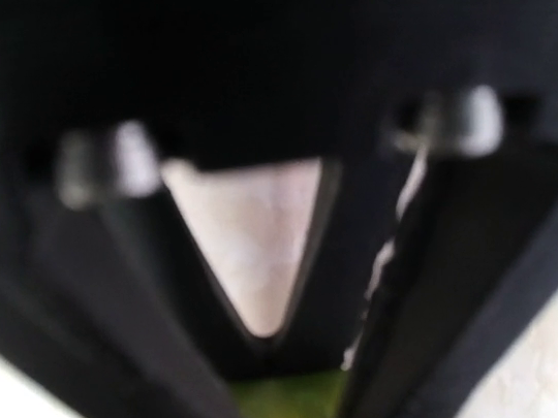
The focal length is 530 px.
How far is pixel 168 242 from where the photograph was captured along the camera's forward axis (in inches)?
2.81

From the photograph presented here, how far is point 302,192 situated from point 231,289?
3.9cm

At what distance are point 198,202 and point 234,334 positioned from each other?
0.080 meters

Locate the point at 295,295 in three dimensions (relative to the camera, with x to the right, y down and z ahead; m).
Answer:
(0.003, 0.014, 0.084)

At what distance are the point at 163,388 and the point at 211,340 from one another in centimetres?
3.1

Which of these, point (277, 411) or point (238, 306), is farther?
point (238, 306)

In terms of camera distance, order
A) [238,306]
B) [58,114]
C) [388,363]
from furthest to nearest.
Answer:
[238,306], [388,363], [58,114]

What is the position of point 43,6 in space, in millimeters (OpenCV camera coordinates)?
(-13, -11, 27)

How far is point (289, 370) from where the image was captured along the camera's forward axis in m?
0.085

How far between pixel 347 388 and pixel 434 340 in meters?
0.018

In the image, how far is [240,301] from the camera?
161 mm

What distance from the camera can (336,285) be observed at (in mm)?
79

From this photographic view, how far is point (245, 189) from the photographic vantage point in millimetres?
162

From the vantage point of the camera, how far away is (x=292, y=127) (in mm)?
32

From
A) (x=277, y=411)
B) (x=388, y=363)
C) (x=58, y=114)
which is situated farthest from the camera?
(x=277, y=411)

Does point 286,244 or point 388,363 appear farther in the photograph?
point 286,244

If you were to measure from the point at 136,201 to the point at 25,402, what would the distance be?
99mm

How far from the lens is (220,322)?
0.079 m

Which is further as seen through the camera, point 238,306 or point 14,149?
point 238,306

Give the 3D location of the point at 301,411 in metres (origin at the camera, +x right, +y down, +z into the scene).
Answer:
(0.003, 0.030, 0.075)

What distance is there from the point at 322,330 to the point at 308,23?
0.061 m

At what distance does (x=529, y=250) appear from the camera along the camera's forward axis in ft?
0.136

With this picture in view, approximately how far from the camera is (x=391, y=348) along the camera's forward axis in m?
0.054
